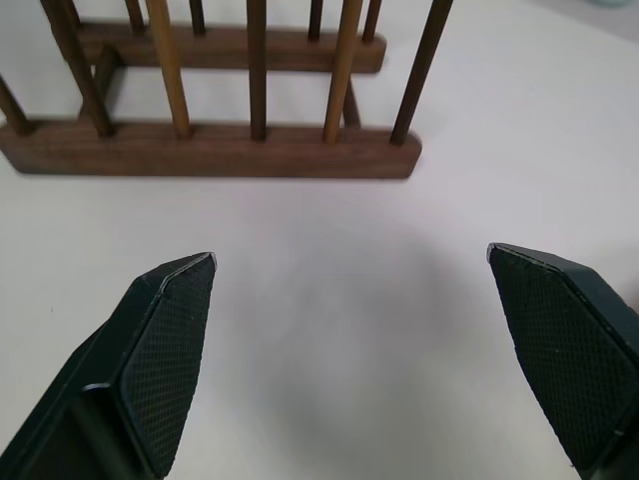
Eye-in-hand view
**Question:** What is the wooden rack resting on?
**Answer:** The wooden rack is resting on a plain white surface.

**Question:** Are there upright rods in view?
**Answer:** Yes, several upright rods are visible near the top of the photo.

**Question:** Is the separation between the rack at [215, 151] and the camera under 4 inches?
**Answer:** Nope

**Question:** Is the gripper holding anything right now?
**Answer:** No, the gripper's jaws are open with nothing between them.

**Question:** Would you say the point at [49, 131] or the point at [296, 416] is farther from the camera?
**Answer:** point at [49, 131]

